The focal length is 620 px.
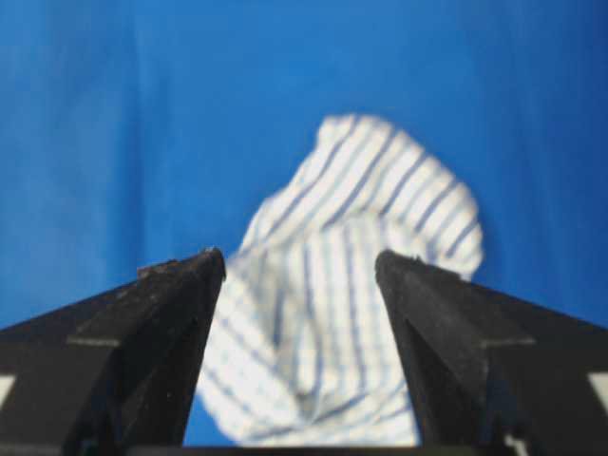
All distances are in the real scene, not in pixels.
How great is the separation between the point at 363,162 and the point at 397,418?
16.7cm

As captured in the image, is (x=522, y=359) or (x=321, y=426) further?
(x=321, y=426)

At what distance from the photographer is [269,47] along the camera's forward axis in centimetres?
44.6

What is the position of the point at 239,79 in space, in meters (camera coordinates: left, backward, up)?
(0.043, -0.440, 0.112)

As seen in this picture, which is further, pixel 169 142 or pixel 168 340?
pixel 169 142

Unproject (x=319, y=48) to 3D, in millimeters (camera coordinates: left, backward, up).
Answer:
(-14, -446, 136)

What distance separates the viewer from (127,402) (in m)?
0.089

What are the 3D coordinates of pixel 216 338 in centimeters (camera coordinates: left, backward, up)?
(5.3, -39.0, -6.4)

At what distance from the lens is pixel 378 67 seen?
443 mm

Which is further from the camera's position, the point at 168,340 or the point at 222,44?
the point at 222,44

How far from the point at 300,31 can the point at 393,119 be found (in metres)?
0.094

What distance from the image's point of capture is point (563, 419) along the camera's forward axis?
77 mm

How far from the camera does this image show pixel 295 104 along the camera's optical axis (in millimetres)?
437

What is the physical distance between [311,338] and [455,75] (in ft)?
0.698

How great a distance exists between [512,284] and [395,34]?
194 millimetres

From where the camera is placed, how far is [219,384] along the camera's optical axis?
38.9 cm

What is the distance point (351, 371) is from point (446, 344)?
289 millimetres

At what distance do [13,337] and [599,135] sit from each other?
0.428 m

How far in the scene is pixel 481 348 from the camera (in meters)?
0.090

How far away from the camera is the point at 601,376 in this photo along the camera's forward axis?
3.13 inches

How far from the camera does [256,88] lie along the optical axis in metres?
0.439
